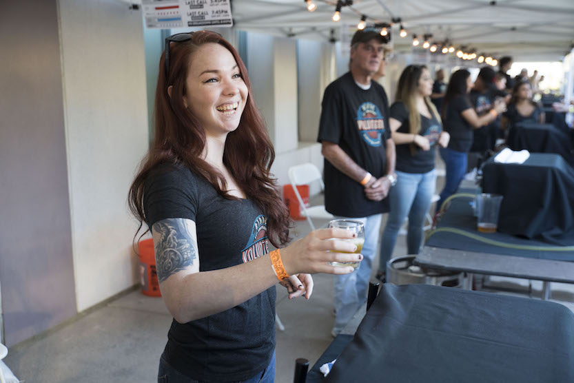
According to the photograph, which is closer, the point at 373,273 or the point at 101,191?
the point at 101,191

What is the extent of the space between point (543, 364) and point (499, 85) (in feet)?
22.9

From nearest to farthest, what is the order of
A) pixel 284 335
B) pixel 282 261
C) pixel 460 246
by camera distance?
1. pixel 282 261
2. pixel 460 246
3. pixel 284 335

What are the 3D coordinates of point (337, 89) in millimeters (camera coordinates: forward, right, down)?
(3039, 287, -581)

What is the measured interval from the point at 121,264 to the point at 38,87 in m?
1.50

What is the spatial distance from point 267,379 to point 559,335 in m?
0.73

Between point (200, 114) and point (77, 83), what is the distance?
2.61 metres

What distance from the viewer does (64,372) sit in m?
3.03

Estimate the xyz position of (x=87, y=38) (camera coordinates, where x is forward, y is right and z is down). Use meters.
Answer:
(3.60, -1.35, -1.04)

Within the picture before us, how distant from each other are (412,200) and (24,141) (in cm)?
263

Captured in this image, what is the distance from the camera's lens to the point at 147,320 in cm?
372

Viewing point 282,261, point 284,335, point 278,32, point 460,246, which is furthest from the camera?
point 278,32

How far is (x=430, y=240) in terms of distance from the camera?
2.72m

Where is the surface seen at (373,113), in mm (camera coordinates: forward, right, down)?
(3148, 510, -463)

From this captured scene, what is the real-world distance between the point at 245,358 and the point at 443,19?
4915 millimetres

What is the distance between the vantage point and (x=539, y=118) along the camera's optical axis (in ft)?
23.3

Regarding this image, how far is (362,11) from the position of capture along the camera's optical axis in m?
5.57

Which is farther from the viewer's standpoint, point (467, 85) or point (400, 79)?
point (467, 85)

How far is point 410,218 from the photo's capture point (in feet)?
13.8

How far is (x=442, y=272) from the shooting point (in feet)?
10.5

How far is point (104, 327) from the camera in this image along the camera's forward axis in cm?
360

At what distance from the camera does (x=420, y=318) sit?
122cm
